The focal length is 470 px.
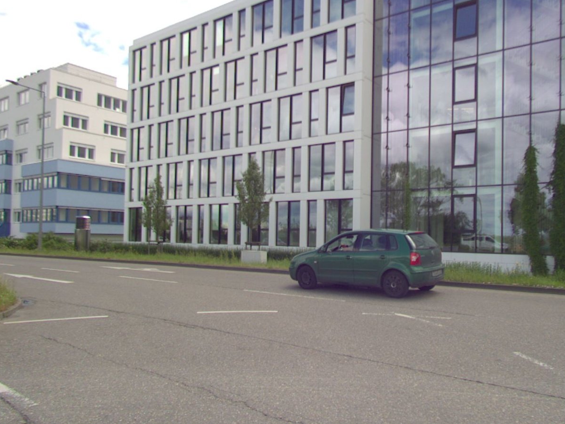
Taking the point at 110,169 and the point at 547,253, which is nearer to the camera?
the point at 547,253

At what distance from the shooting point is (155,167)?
41.3 metres

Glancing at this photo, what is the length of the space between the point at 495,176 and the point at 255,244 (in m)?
13.7

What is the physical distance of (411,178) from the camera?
1099 inches

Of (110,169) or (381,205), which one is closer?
(381,205)

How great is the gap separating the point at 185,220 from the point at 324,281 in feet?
94.8

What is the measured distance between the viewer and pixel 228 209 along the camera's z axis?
35.2m

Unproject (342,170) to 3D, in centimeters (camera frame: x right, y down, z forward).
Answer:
(375, -248, 2918)

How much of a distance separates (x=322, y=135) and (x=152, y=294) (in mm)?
20998

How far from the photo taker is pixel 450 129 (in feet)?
85.7

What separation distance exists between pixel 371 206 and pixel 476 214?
6.49 meters

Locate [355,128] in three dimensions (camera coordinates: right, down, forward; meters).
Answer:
(4.48, -4.92, 28.57)

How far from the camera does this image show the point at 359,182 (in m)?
28.3

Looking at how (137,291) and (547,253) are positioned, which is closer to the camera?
(137,291)

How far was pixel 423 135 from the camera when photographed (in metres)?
27.4

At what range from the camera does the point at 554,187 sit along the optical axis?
22.5 metres

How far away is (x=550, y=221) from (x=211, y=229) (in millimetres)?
23367

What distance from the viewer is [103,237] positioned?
58.7 meters

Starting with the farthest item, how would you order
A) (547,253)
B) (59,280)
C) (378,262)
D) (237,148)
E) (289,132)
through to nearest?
(237,148) → (289,132) → (547,253) → (59,280) → (378,262)

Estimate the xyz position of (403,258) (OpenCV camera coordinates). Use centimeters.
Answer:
(254, 95, 976)

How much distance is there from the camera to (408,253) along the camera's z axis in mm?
9696

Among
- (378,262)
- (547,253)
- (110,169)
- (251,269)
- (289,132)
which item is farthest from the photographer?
(110,169)

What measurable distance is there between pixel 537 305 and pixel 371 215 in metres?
20.5
